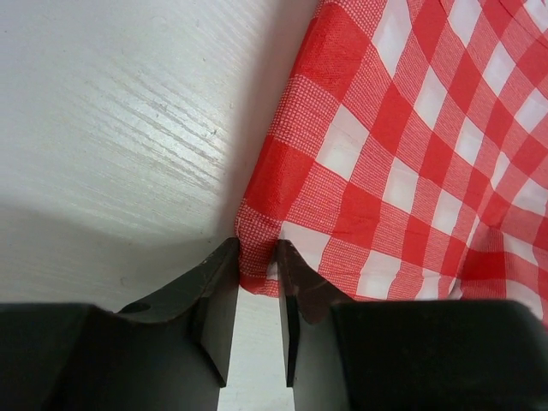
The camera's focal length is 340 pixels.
the red-and-white checked cloth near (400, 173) left/right of gripper = right
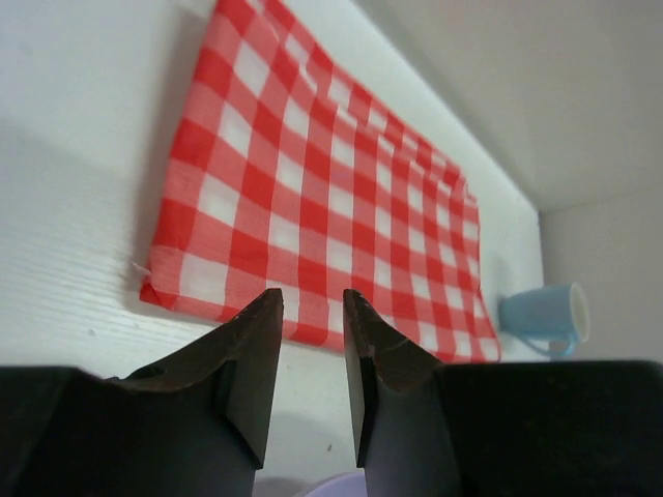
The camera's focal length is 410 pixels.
the red-and-white checked cloth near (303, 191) left/right of gripper = left
